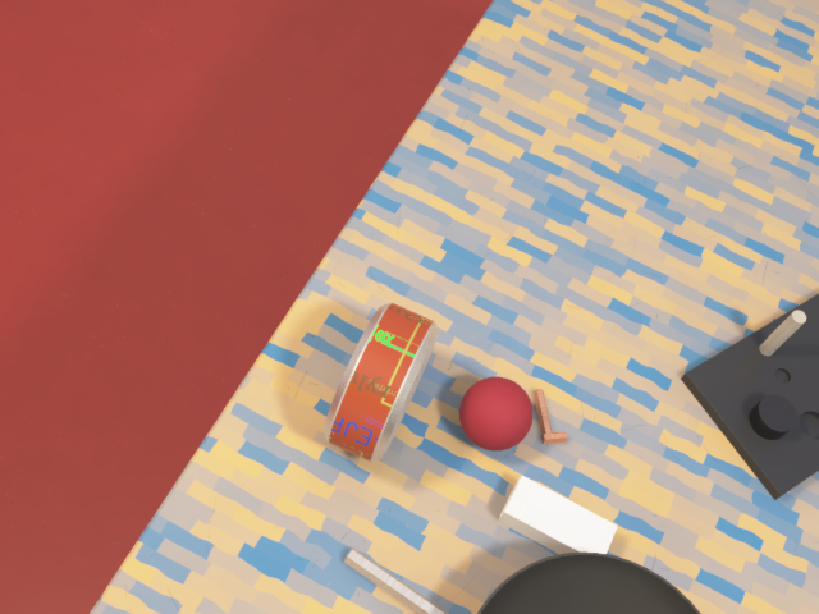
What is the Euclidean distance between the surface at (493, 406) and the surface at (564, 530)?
7.9 cm
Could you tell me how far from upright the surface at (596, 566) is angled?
30°
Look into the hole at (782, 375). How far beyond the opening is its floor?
0.3 cm
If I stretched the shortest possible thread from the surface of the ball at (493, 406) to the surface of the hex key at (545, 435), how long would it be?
1.4 cm
